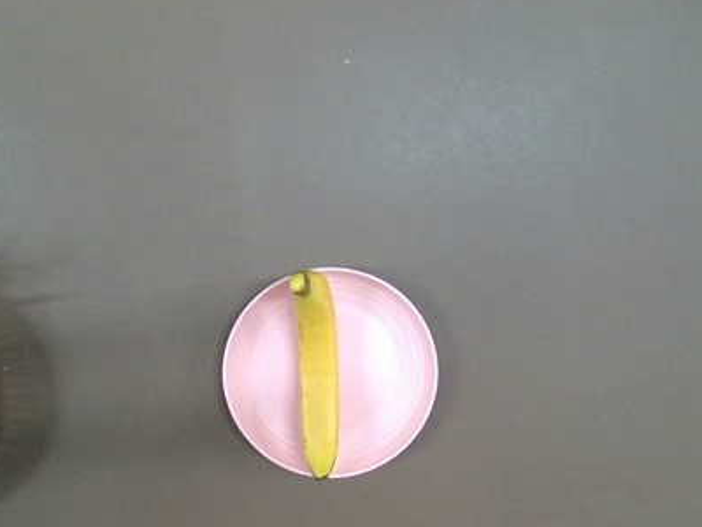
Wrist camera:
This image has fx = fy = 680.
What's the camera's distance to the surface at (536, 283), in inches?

25.1 inches

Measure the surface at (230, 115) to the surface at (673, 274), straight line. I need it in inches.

17.3 inches

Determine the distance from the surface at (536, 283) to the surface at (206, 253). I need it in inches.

12.2 inches

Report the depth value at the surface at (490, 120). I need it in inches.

24.7 inches

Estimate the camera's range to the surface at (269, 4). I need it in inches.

24.2 inches

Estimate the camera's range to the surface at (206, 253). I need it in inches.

24.8 inches

